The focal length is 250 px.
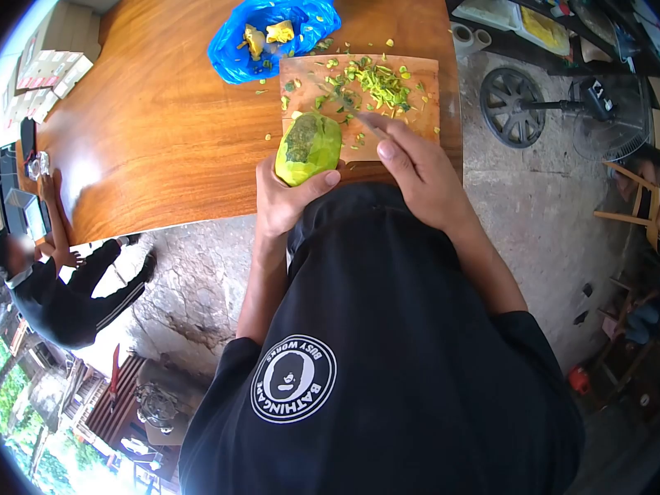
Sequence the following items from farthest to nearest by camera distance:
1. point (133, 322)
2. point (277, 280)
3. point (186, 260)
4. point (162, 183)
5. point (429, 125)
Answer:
point (133, 322) → point (186, 260) → point (162, 183) → point (429, 125) → point (277, 280)

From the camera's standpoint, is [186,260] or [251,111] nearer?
[251,111]

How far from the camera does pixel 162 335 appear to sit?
207.5 centimetres

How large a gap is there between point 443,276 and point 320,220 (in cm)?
23.2

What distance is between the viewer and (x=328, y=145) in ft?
0.841

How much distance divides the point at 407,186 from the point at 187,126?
1.958 ft

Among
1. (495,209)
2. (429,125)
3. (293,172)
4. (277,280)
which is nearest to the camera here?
(293,172)

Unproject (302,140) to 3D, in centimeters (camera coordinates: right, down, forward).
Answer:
(-2.9, -11.0, 24.6)

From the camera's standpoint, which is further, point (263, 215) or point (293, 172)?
point (263, 215)

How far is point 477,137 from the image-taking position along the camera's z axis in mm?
1182

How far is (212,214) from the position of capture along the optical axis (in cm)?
64.1

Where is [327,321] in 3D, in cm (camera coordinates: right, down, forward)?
(-0.3, 6.8, 22.7)

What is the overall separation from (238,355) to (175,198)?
532mm

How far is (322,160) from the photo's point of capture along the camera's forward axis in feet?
0.851

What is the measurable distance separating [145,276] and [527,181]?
2848mm

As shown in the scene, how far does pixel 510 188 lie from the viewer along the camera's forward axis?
1286 millimetres

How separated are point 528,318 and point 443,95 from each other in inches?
20.15

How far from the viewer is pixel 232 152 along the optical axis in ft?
1.865

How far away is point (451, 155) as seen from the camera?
1.771 ft

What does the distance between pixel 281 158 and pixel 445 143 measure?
0.444 m

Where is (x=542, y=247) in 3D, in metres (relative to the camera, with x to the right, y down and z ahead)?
(1.630, 0.004, 1.450)

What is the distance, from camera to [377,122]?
224 millimetres
